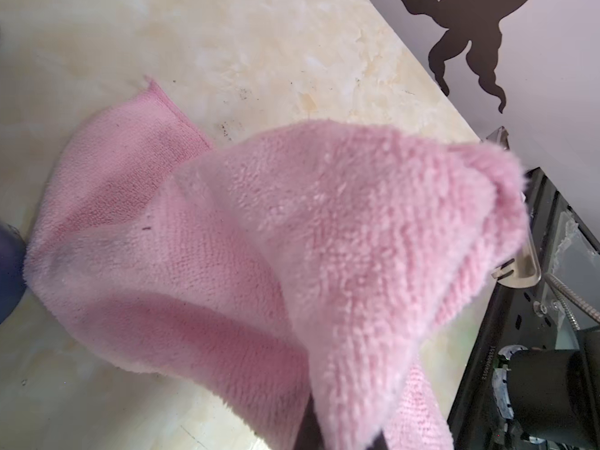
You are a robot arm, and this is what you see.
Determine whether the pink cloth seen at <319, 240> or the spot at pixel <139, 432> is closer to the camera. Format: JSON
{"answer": "pink cloth seen at <319, 240>"}
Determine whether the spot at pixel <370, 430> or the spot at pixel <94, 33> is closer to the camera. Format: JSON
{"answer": "spot at pixel <370, 430>"}
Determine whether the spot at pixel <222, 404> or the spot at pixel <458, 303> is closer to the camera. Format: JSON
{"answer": "spot at pixel <458, 303>"}
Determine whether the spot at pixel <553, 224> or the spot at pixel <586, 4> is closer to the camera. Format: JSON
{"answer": "spot at pixel <586, 4>"}
